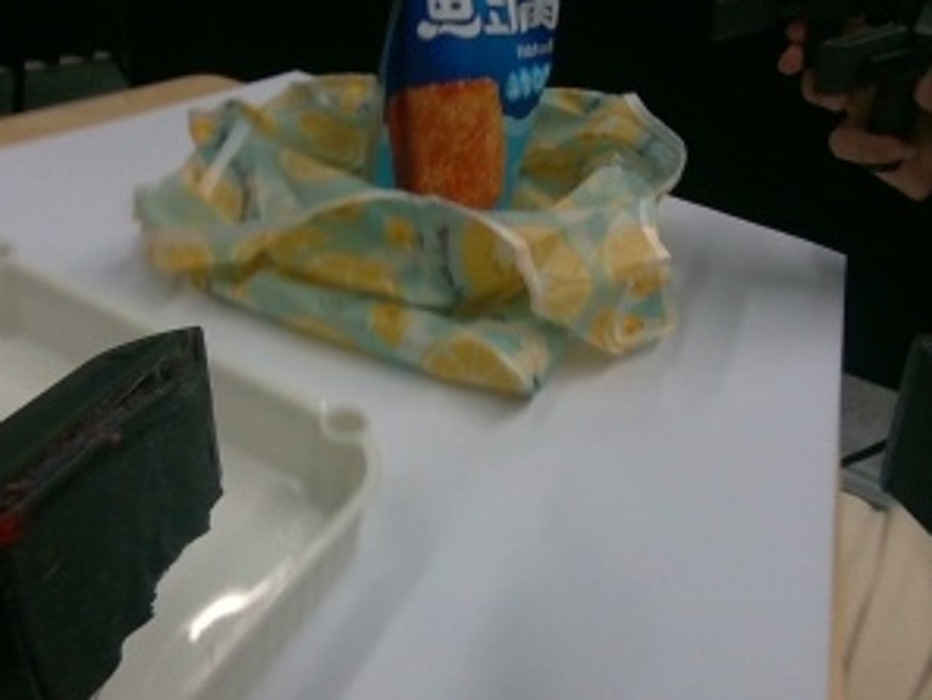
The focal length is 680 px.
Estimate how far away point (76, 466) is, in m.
0.06
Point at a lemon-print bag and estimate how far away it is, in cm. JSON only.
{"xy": [456, 290], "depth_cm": 30.8}
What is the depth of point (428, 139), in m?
0.33
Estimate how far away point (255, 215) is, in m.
0.30
